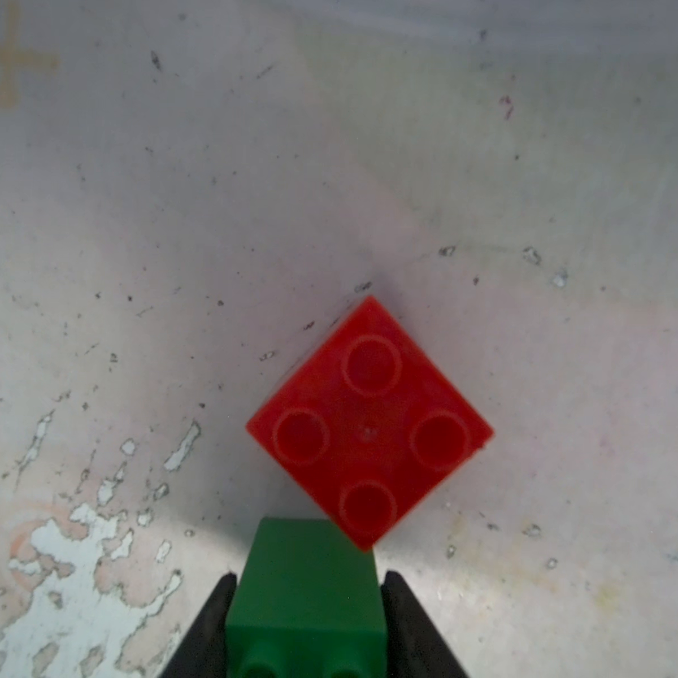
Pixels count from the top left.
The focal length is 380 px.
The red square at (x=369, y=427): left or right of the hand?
right
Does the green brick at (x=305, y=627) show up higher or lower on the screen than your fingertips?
Lower
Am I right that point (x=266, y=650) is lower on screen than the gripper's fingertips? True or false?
True
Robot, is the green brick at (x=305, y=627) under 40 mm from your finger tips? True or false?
True
